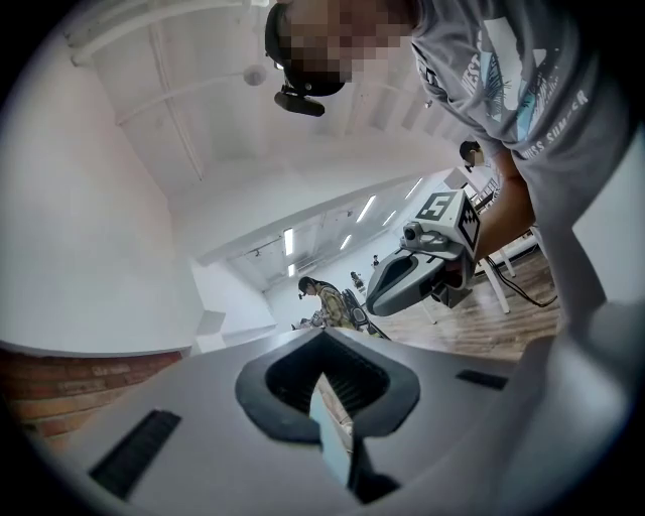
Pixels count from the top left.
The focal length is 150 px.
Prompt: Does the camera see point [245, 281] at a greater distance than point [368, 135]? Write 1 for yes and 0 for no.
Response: 1

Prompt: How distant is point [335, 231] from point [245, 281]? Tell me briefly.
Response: roughly 9.6 feet

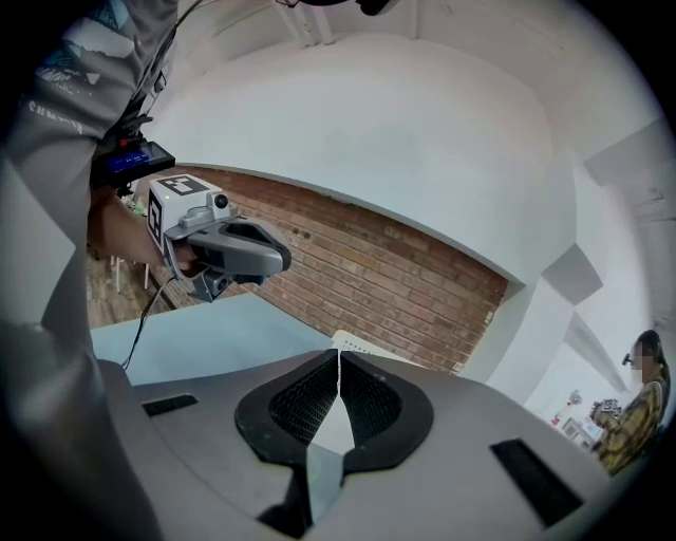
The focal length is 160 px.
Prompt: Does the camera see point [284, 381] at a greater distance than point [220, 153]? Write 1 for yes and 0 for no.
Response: 0

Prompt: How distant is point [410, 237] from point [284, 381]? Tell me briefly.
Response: roughly 2.5 feet

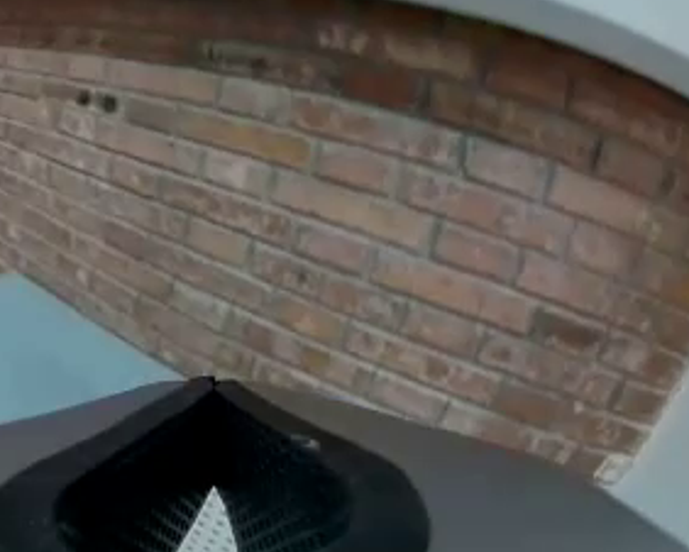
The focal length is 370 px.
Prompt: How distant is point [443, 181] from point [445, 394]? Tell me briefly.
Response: roughly 1.0 feet

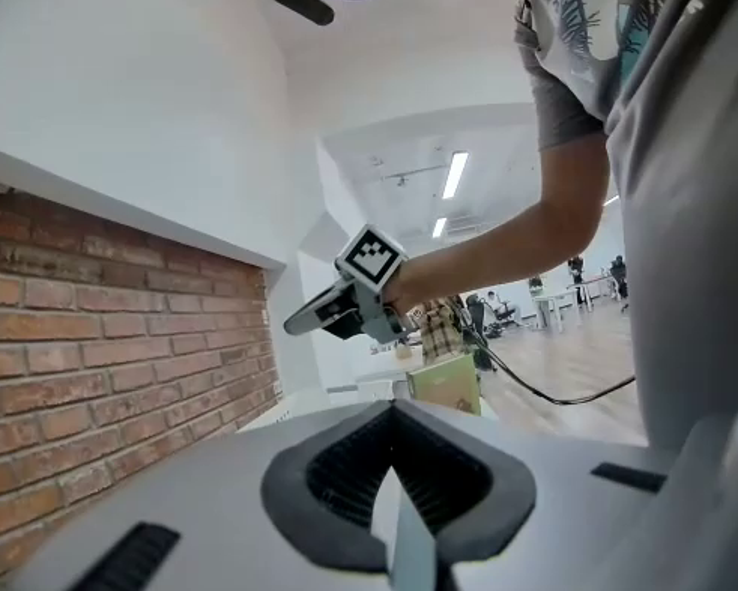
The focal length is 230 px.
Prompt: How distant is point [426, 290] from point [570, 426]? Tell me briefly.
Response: roughly 6.7 feet

